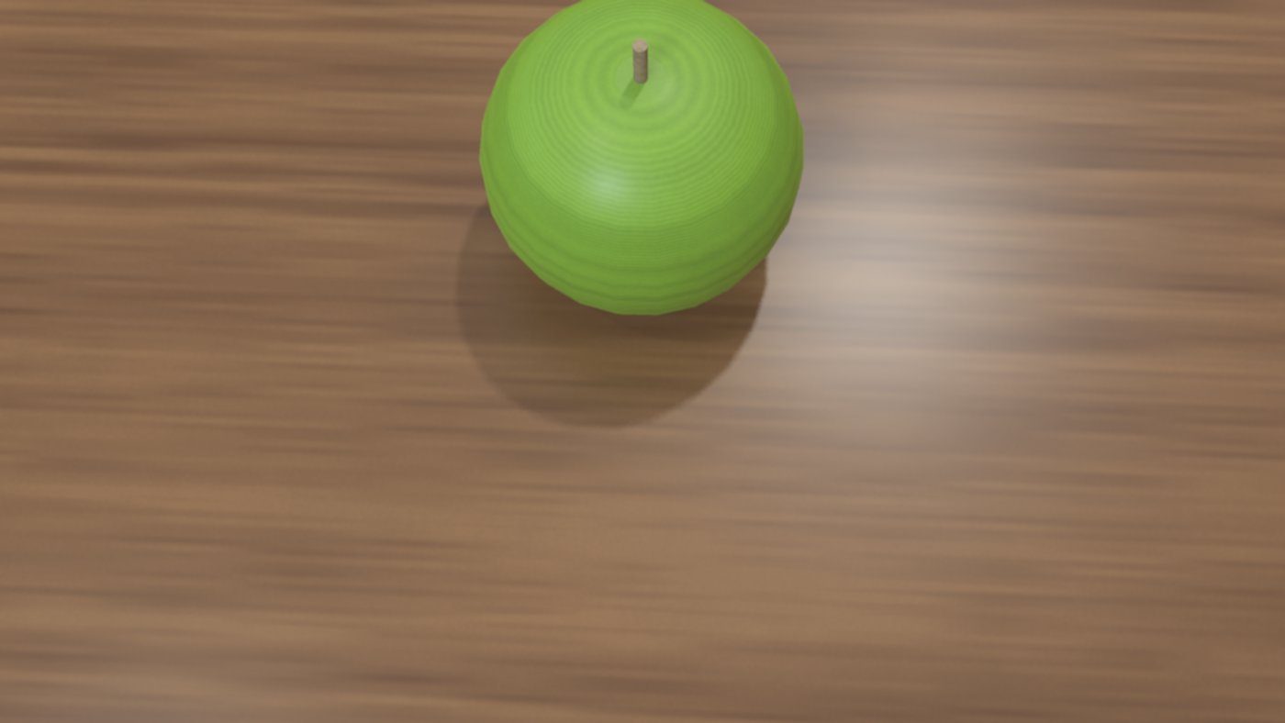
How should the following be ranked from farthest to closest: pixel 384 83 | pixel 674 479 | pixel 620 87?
pixel 384 83 → pixel 674 479 → pixel 620 87

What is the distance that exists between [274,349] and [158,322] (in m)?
0.025

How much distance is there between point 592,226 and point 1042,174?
10.7cm

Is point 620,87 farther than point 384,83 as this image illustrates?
No

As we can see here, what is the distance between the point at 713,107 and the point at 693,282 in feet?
0.103

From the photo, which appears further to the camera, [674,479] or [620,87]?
[674,479]

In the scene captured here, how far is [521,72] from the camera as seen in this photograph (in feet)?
0.817

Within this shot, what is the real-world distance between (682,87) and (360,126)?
0.090 m

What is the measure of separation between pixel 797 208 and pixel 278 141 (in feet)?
0.361

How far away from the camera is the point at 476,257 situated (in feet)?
0.950

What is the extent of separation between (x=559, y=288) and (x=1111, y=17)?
0.140 meters

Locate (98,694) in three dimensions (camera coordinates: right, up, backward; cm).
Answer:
(-10.1, -6.1, -26.1)

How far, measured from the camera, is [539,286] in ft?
0.943

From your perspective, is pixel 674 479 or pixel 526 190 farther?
pixel 674 479

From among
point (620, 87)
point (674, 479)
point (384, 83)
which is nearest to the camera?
point (620, 87)

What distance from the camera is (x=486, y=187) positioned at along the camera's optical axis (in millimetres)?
259

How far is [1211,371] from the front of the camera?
28.0 cm

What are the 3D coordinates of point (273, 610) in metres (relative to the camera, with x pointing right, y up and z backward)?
(-0.070, -0.047, -0.266)

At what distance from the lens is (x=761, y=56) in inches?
9.90

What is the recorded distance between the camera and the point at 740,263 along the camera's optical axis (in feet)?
0.833

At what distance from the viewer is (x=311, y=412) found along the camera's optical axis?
279mm

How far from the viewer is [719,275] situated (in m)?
0.253

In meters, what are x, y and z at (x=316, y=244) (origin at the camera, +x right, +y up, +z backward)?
(-0.067, 0.024, -0.291)
